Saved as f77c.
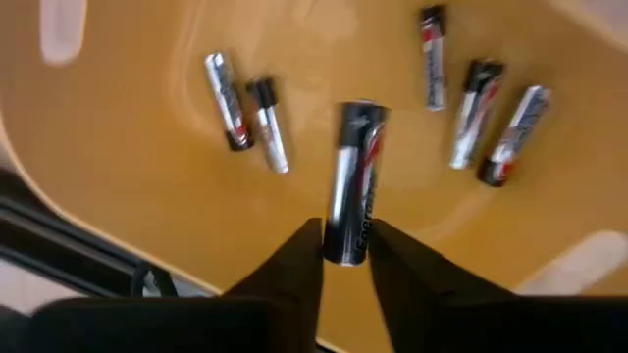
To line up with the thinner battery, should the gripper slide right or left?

right

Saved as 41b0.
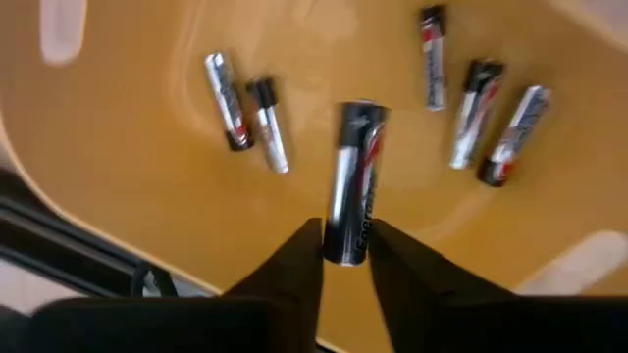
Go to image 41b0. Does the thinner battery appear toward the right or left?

right

